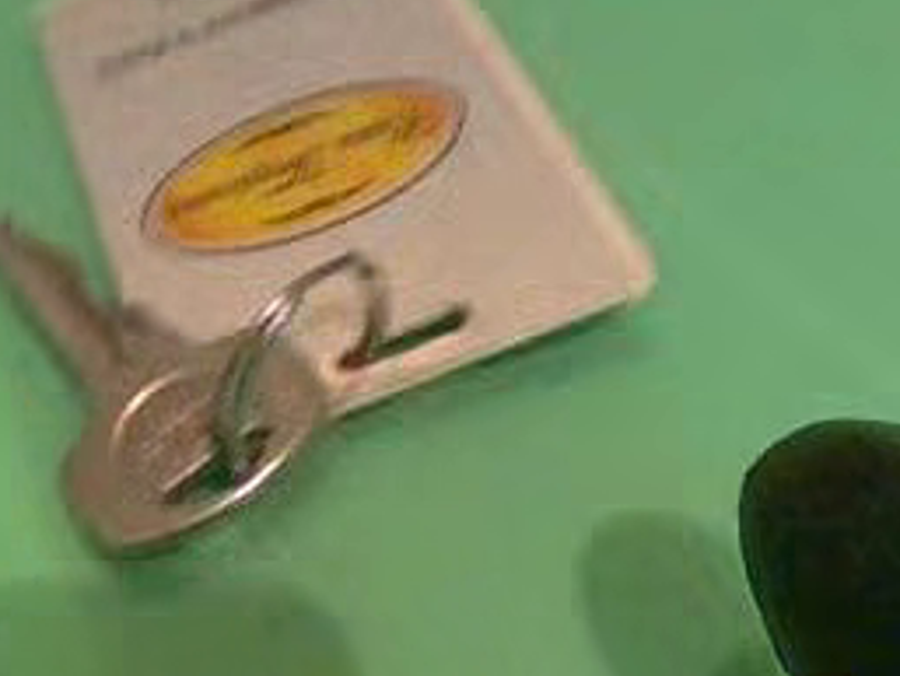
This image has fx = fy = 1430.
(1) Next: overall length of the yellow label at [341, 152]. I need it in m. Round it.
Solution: 0.04 meters
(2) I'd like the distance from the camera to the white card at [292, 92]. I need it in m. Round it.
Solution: 0.18 meters
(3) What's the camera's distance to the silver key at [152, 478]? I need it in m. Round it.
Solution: 0.14 meters
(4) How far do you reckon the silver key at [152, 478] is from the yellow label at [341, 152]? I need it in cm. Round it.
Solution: 5 centimeters
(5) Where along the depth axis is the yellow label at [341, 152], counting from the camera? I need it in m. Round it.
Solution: 0.17 meters
